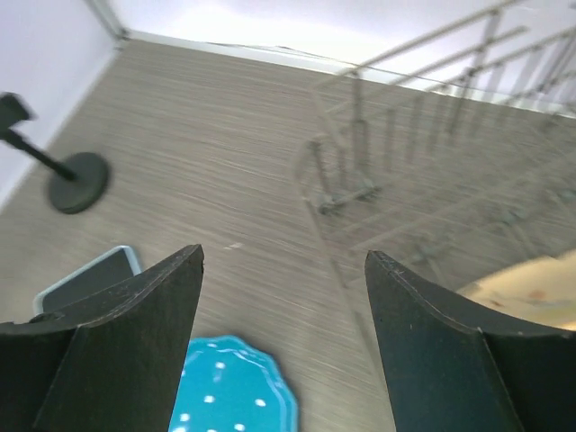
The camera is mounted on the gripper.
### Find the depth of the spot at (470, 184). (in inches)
18.1

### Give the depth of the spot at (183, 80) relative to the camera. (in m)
0.640

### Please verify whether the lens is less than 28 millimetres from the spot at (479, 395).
No

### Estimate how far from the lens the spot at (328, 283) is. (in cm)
44.2

